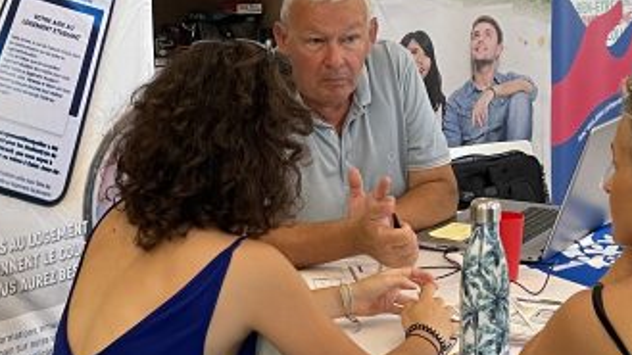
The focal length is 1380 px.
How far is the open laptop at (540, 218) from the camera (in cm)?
268.8
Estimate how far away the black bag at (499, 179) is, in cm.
322.5
